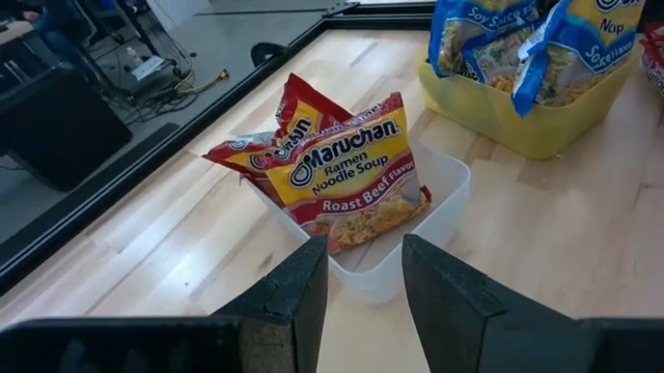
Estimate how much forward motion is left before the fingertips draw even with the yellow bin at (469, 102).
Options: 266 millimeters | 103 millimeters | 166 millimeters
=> 266 millimeters
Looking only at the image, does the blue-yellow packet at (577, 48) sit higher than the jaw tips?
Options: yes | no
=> yes
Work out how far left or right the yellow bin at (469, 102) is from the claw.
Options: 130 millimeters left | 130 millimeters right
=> 130 millimeters right
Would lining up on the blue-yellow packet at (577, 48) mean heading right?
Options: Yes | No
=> Yes
